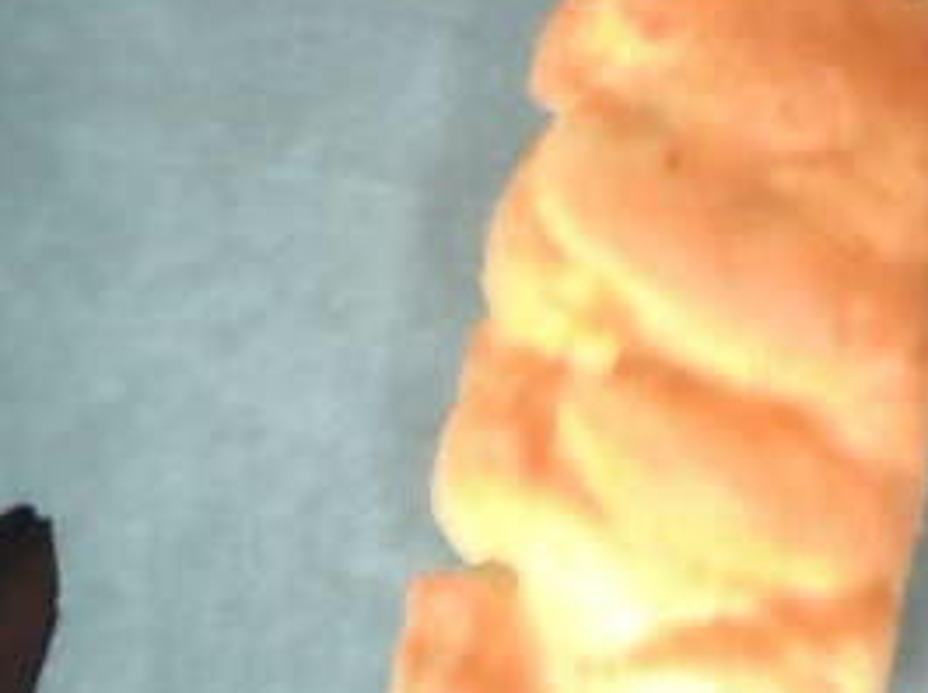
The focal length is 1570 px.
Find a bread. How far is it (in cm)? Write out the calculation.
Location: (705, 414)
Edges: (461, 376), (925, 482)
Size in the image = sqrt((925 - 461)**2 + (482 - 376)**2) = 476 px
True size ~ 5.3 cm
Distance = focal length * true size / size in the image = 1570 * 5.3 / 476 = 17.5 cm
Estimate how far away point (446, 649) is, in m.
0.172
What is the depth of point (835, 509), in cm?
15.9
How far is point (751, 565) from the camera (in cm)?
15.6
